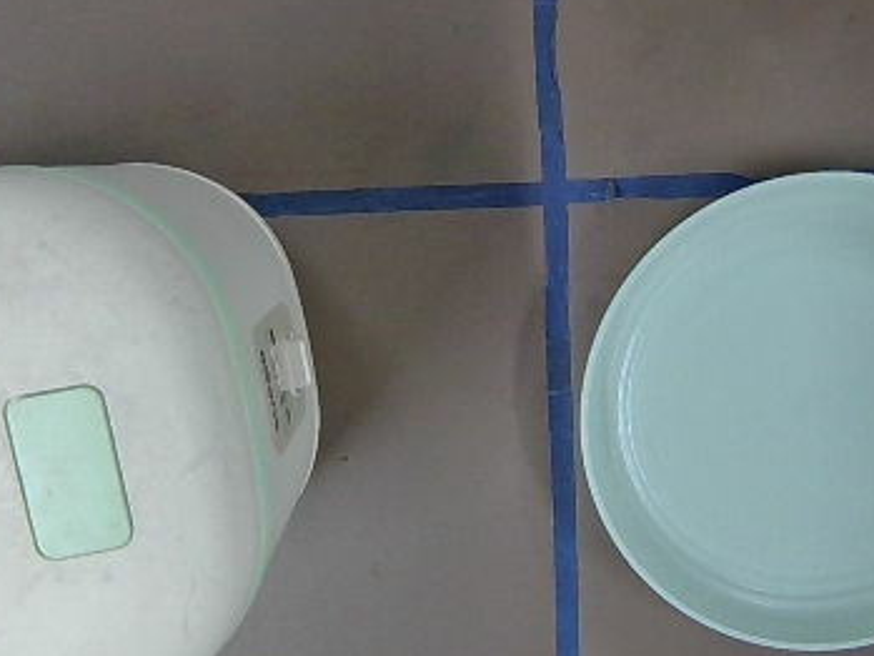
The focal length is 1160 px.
width check, the pale green button vs 4 cm: is it wider
Answer yes or no. No.
how long the pale green button is, in centimeters? Looks like 4.5 cm.
I'd like the distance from the camera to the pale green button. Report lengths in centimeters. About 30.5 cm.
